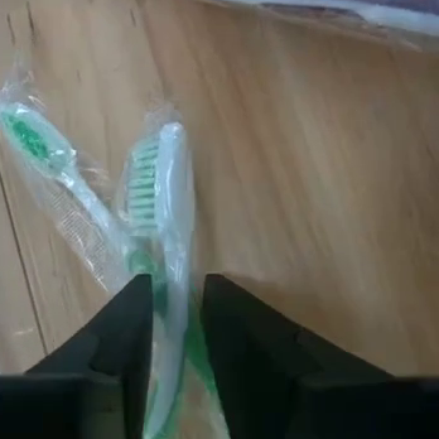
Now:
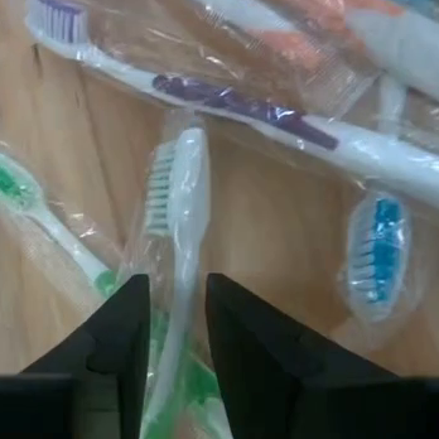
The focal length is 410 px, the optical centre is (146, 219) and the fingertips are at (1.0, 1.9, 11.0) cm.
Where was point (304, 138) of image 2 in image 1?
[430, 13]
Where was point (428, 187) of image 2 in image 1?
out of view
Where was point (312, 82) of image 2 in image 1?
out of view
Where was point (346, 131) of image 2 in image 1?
out of view
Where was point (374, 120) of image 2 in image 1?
out of view
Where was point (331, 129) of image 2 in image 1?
out of view
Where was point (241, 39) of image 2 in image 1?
out of view
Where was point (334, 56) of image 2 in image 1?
out of view
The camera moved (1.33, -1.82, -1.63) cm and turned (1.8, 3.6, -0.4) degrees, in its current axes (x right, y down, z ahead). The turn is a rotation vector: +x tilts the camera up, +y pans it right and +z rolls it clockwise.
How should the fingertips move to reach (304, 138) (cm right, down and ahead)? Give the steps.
Match in image 1: (430, 13)
Lens distortion: small
Without the rotation = (430, 13) rotated by (-1.8, -3.6, 0.4) degrees = (391, 38)
Shift in y = 38 − 138 = -100 px
Pixels from centre = 38 − 219 = -181 px
Depth = (focal length × move down − pixels from centre × move ahead) / shift = (410 × (-1.82) − (-181) × (-1.63)) / (-100) = (-746.2 − 295.03) / (-100) = -1041.23 / (-100) = 10.4 cm
Right of the camera = (x − centre x) × depth / focal length = (304 − 146) × 10.4 / 410 = 4.0 cm
Down from the camera = (y − centre y) × depth / focal length = (138 − 219) × 10.4 / 410 = -2.1 cm
From the fingertips = (right, down, depth) − fingertips = (4.0, -2.1, 10.4) − (1.0, 1.9, 11.0) = (3.0, -4.0, -0.6) cm
Is that point where the fingertips would close? no
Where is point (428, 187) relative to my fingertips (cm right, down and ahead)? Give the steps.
Match in image 1: out of view, so can't triangulate
Depth ≈ 9.1 cm
Right of the camera = (x − centre x) × depth / focal length = (428 − 146) × 9.1 / 410 = 6.3 cm
Down from the camera = (y − centre y) × depth / focal length = (187 − 219) × 9.1 / 410 = -0.7 cm
From the fingertips = (right, down, depth) − fingertips = (6.3, -0.7, 9.1) − (1.0, 1.9, 11.0) = (5.3, -2.6, -1.9) cm
Is that point where the fingertips would close? no
